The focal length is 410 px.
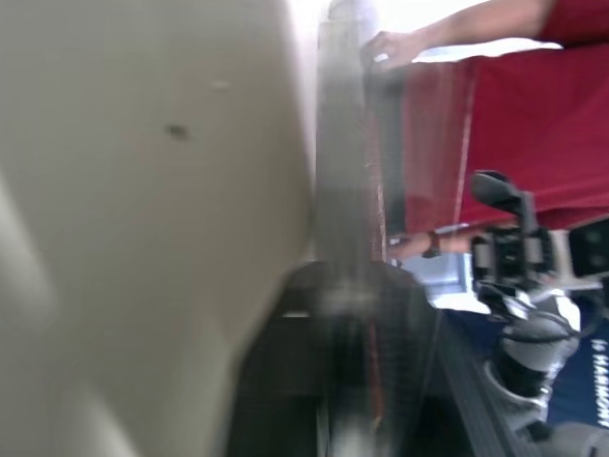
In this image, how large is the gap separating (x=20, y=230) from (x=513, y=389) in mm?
452

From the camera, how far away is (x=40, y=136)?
0.064m

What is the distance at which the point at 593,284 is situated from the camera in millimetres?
298

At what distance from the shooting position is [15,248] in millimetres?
60

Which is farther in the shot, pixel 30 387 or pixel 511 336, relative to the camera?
pixel 511 336

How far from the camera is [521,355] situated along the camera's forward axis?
0.401m

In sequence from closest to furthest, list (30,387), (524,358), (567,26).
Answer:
(30,387), (524,358), (567,26)

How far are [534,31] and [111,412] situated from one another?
1.054m

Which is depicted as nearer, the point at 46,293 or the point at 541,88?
the point at 46,293

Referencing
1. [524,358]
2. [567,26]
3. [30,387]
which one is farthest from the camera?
[567,26]

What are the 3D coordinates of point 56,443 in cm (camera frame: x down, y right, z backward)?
(3.5, -4.1, -6.6)

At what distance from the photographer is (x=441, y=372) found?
6.4cm

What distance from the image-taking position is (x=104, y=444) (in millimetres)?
75

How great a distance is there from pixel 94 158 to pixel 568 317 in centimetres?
44.3

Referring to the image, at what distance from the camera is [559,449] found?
36.0 cm

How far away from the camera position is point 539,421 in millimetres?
393

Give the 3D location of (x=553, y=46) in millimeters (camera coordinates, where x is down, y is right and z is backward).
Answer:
(-403, 549, -897)

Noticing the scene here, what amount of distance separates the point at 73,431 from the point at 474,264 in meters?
0.341

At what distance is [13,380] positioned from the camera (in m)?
0.059

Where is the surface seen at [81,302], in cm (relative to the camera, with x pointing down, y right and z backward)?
(1.3, -3.9, -7.1)

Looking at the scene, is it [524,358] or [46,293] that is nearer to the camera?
[46,293]
